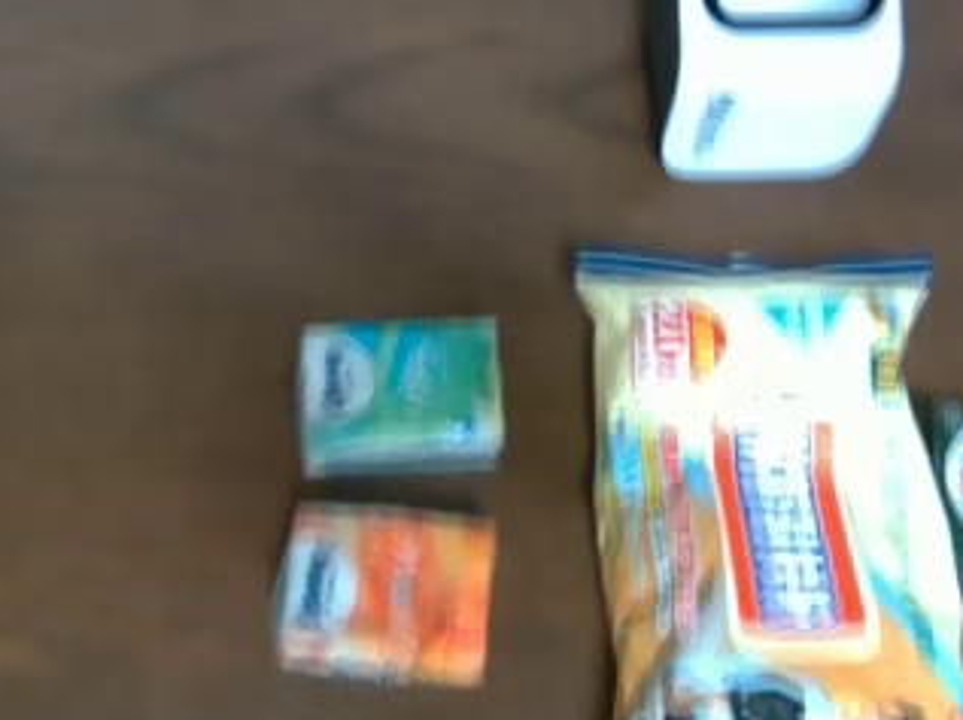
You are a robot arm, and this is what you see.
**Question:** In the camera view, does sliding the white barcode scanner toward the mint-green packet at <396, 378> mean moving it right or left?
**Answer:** left

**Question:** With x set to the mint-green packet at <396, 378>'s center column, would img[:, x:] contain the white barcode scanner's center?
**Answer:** yes

